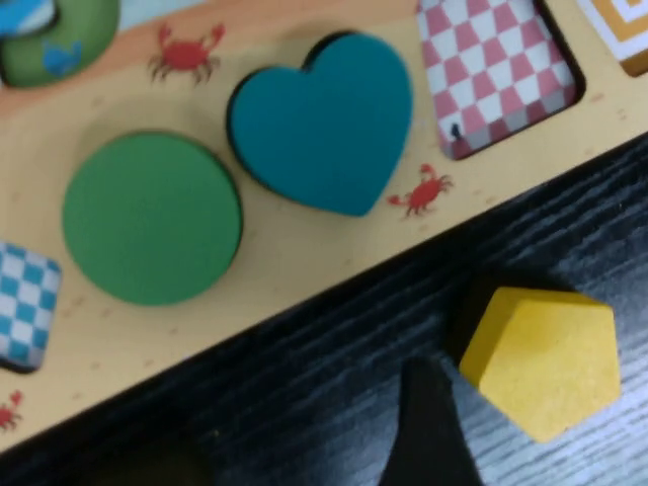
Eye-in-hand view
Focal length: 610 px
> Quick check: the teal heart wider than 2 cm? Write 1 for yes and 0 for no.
1
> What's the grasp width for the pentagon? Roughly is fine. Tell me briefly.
It's about 4 cm across.
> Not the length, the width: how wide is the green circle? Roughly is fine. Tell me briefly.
About 3 cm across.
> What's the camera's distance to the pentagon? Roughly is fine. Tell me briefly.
14 cm.
